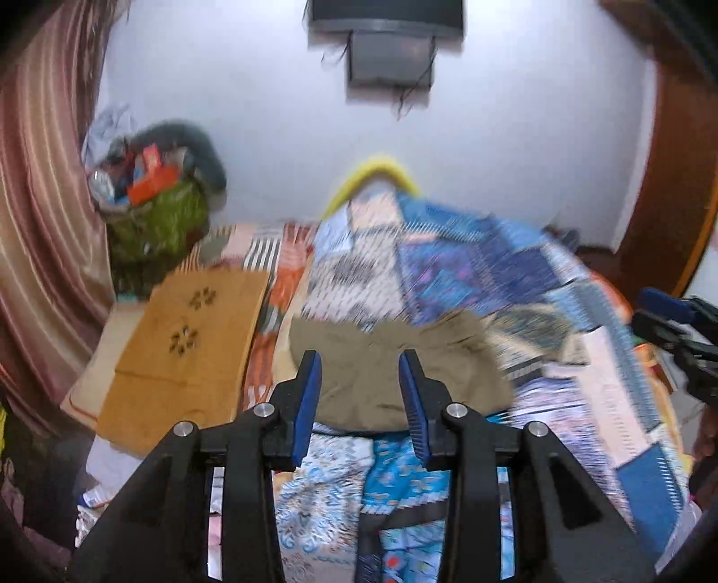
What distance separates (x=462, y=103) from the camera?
112.4 centimetres

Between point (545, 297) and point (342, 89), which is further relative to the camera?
point (342, 89)

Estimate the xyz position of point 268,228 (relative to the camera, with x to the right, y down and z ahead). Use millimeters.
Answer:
(-324, -212, 916)

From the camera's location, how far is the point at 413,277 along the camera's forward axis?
0.624 m

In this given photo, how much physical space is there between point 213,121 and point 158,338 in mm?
1217

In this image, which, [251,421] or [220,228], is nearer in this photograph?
[251,421]

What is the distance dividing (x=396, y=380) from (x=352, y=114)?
1274 mm

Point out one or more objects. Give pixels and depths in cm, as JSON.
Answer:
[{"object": "patchwork blue quilt", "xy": [471, 278], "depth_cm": 60.8}]

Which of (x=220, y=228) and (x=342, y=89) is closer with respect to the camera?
(x=220, y=228)

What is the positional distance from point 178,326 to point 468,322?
1.962 feet

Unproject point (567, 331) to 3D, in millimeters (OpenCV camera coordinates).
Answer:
(418, 86, 438)

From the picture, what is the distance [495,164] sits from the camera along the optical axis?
4.413 feet

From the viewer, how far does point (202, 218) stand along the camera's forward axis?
1.314m

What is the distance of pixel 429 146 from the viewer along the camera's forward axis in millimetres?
1289

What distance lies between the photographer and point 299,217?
152.1 cm

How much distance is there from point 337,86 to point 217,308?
3.814 ft

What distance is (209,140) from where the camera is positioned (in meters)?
1.159

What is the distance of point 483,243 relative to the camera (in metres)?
0.689
